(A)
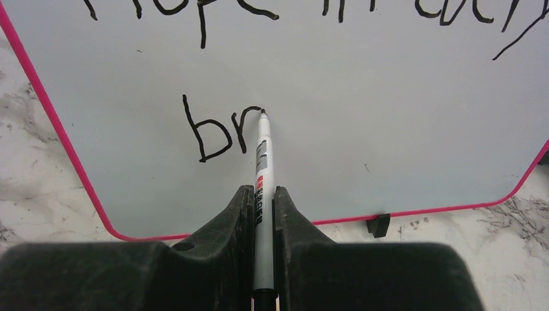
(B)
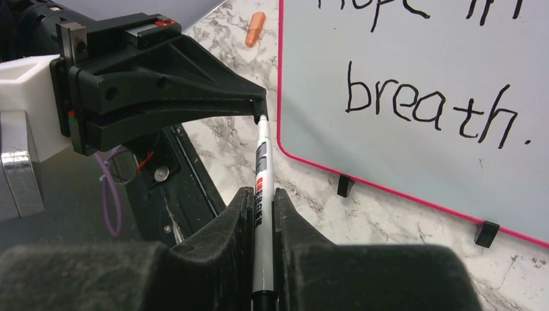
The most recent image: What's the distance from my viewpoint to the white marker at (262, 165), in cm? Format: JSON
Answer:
{"answer_cm": 16}
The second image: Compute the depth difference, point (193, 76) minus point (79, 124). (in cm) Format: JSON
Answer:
{"answer_cm": 5}
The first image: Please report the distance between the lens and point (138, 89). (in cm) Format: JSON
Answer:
{"answer_cm": 18}
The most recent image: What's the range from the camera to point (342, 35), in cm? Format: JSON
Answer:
{"answer_cm": 29}
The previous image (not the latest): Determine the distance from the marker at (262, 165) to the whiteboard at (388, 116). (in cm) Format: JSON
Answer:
{"answer_cm": 12}
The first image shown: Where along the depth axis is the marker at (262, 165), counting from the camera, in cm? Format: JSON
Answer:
{"answer_cm": 16}
